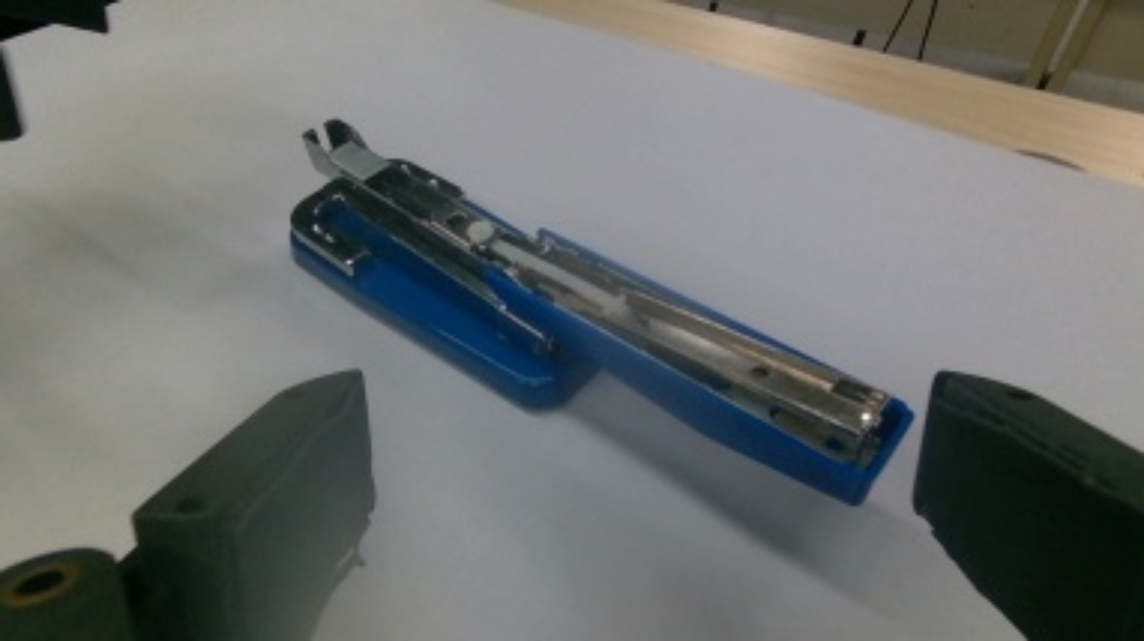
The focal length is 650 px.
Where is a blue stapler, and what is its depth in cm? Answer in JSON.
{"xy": [507, 298], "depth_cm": 18.6}
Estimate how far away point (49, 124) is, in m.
0.33
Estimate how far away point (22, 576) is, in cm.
5.8
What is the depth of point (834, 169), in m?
0.26
